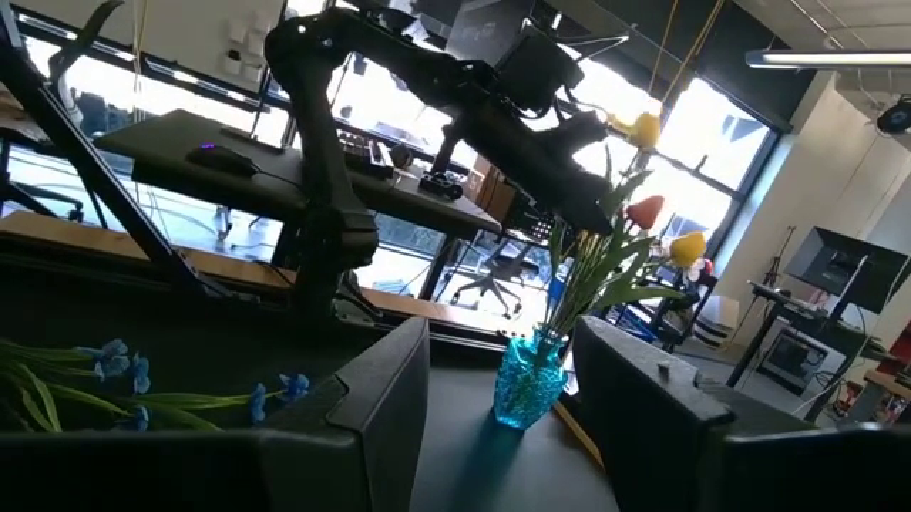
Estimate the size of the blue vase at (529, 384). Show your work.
Actual span: about 12.2 cm
Edges: (515, 428), (546, 334)
Span in the image = sqrt((546 - 515)^2 + (428 - 334)^2) = 99 px
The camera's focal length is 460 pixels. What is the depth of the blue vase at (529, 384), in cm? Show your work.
Depth = focal length * actual span / span in the image = 460 * 12.2 / 99 = 56.7 cm
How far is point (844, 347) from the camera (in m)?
2.72
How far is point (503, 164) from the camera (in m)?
0.47
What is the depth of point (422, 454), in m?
0.46
